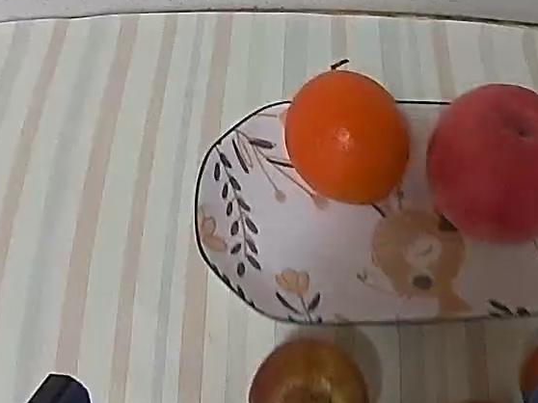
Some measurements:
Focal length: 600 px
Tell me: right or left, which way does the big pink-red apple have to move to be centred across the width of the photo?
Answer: Left.
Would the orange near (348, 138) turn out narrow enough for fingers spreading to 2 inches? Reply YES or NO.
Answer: NO.
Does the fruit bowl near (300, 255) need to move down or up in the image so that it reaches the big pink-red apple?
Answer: Up.
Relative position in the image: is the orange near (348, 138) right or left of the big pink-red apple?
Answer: Left.
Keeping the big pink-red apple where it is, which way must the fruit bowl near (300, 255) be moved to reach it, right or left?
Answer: Right.
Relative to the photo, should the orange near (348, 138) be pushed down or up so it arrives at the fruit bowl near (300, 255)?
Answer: Down.
